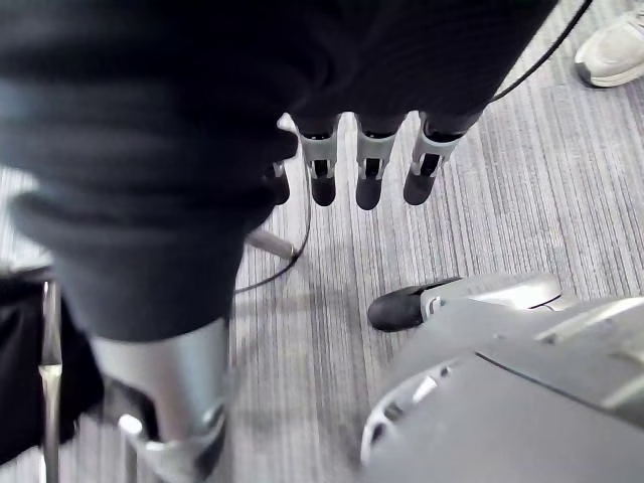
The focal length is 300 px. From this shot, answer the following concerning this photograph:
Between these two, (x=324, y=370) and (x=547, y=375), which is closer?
(x=547, y=375)

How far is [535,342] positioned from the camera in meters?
0.139

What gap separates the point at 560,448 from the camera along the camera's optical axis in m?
0.098

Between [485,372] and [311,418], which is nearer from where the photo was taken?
[485,372]

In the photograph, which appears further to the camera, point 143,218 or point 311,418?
point 311,418

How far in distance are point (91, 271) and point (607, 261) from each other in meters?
0.687

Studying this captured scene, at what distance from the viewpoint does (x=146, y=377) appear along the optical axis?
96 mm

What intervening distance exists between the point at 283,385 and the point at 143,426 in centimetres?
51.9

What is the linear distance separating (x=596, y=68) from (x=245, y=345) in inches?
33.38

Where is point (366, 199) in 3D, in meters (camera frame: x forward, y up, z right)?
(0.199, 0.035, 0.035)

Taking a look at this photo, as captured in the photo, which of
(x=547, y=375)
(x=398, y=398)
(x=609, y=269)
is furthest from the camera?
(x=609, y=269)

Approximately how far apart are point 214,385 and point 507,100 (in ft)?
2.332

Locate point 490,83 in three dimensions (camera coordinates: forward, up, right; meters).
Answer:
(0.075, 0.042, 0.044)

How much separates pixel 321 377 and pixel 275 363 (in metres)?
0.097

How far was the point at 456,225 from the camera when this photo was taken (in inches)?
22.33

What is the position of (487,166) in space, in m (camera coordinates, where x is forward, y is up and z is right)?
(0.572, 0.163, 0.326)

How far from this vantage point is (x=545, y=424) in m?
0.107

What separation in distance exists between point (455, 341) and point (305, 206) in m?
0.508

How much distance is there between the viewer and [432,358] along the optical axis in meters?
0.176

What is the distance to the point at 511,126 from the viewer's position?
572 millimetres

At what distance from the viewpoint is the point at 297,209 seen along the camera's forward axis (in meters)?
0.655

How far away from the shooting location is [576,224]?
0.519 meters

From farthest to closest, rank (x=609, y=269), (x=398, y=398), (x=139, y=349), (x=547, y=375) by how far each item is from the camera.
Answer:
(x=609, y=269), (x=398, y=398), (x=547, y=375), (x=139, y=349)
